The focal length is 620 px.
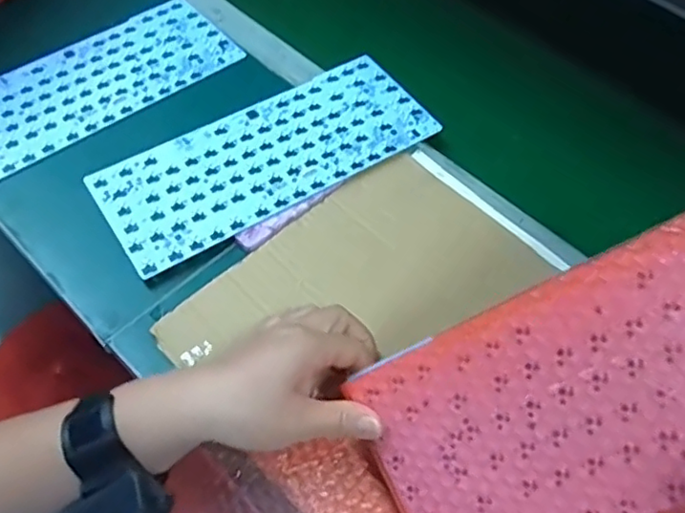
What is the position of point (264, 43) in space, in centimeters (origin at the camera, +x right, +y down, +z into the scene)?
(-8.4, -22.6, 64.3)

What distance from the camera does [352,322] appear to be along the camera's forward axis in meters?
0.447

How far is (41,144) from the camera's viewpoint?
0.548 m

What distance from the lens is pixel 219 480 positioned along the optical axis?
1.377 feet

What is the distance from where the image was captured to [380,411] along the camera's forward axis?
0.394 m

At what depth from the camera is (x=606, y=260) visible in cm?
33.7

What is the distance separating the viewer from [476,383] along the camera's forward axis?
0.367 m

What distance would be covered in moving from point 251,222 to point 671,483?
1.101ft

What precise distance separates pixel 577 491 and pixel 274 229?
11.43 inches

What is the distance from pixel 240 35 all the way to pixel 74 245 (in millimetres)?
300

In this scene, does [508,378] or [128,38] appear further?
[128,38]

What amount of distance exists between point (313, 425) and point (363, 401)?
34 millimetres

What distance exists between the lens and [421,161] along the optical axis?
583 mm

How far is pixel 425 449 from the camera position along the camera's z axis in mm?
382

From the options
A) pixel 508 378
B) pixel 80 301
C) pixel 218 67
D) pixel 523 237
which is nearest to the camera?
pixel 508 378

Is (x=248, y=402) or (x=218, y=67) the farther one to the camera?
(x=218, y=67)

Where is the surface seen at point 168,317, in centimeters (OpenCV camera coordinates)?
(-13.4, 4.7, 47.0)

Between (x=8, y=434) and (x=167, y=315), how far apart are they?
0.440 feet

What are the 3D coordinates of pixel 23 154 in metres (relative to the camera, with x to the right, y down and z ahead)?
(-0.290, -0.093, 0.539)

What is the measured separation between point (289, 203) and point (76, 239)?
17.9 cm

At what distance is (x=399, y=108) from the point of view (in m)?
0.602

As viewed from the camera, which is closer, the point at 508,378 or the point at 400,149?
the point at 508,378

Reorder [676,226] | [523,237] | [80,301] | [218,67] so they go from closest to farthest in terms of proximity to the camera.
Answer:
[676,226] < [80,301] < [523,237] < [218,67]
